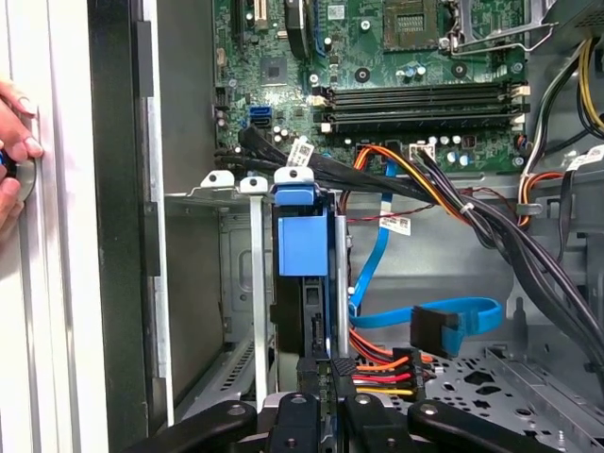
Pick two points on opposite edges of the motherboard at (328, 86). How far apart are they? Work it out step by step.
Real size: about 23.7 cm
Opposite edges: (215, 86), (527, 86)
Size in pixels = 527 - 215 = 312 px
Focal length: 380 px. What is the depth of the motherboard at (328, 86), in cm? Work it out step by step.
Distance from the camera = focal length * real size / size in pixels = 380 * 23.7 / 312 = 28.9 cm
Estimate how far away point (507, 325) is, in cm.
31.0
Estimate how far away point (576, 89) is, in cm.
28.9
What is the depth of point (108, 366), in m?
0.157
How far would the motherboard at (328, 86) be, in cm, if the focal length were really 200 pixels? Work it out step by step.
Distance from the camera = focal length * real size / size in pixels = 200 * 23.7 / 312 = 15.2 cm
